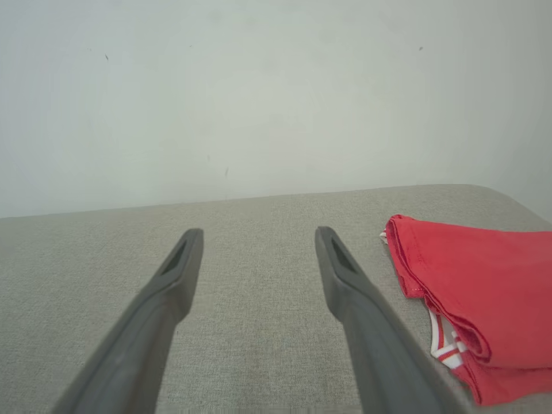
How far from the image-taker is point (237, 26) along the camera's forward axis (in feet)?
1.63

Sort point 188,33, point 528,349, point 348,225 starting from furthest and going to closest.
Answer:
1. point 188,33
2. point 348,225
3. point 528,349

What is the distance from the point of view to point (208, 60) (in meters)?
0.52

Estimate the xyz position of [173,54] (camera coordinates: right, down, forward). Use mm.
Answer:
(-182, -273, 518)

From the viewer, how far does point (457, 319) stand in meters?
0.20

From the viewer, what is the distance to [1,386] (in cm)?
20.2

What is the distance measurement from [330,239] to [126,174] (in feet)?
2.07

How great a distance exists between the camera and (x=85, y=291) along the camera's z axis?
28.5 centimetres

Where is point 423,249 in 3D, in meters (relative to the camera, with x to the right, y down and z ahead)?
(0.143, 0.041, 0.271)

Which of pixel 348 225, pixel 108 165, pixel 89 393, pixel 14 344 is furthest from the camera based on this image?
pixel 108 165

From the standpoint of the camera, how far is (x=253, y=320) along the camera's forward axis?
0.24 meters

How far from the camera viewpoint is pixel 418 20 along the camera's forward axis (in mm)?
480

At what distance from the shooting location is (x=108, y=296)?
27.7 cm

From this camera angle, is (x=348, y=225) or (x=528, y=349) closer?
(x=528, y=349)

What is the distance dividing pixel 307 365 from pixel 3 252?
0.45m

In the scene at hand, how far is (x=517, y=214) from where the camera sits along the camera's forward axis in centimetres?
38.0

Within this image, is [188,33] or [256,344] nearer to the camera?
[256,344]

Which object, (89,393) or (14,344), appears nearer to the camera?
(89,393)

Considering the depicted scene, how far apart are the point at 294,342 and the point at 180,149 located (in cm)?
48.7

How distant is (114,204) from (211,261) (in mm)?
463

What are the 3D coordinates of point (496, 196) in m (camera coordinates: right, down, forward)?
(0.340, -0.016, 0.434)

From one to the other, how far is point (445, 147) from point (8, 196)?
99.4 centimetres

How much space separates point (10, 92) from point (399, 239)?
2.494ft
